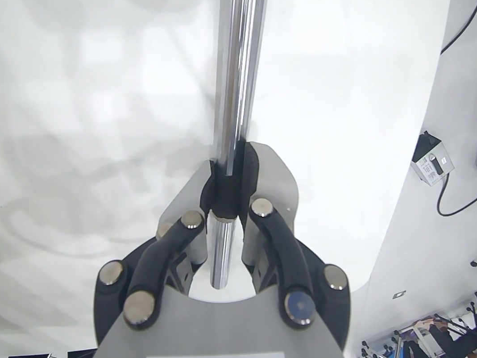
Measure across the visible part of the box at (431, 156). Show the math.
Real size ≈ 14.9 cm
Opposite edges: (414, 169), (444, 147)
Apparent size = sqrt((444 - 414)^2 + (169 - 147)^2) = 37 px
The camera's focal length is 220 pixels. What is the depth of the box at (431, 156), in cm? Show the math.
Distance = focal length * real size / apparent size = 220 * 14.9 / 37 = 88.6 cm
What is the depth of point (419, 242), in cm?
137.6
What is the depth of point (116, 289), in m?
0.065
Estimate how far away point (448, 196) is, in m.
1.139
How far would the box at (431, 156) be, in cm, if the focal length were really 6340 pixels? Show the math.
Distance = focal length * real size / apparent size = 6340 * 14.9 / 37 = 2553.1 cm
